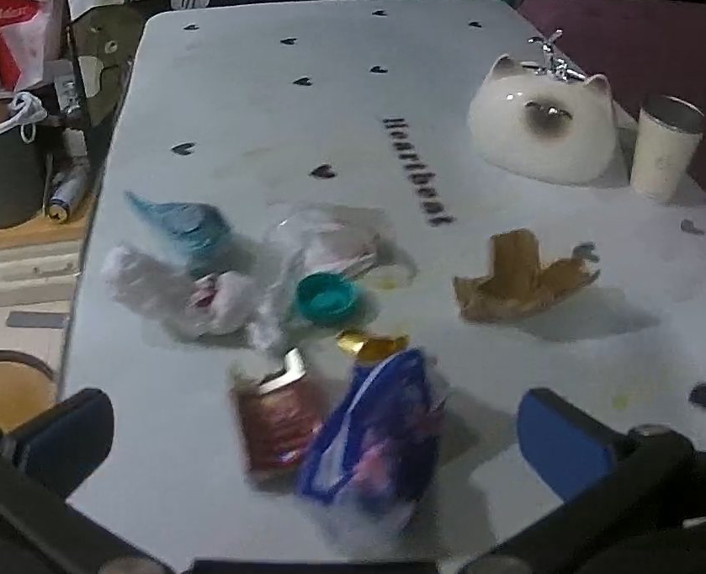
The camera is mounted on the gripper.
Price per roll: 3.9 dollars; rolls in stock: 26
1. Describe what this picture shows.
A robot gripper faces a pale table printed with small hearts, where assorted litter is scattered in front of a white ceramic piece with a cat's face.
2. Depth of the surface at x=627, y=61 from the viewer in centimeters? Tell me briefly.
The estimated depth of the surface at x=627, y=61 from the camera is 115.1 cm.
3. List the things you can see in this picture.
There are crumpled wrappers and plastic, a green cap, a torn piece of brown cardboard, a cat-faced ceramic item and a cup on a table, with gripper jaws in front.
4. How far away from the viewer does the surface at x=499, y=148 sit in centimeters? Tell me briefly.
From the lens, the surface at x=499, y=148 is about 66.9 cm away.
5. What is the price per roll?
3.9 dollars
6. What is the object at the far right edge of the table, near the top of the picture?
A pale cup
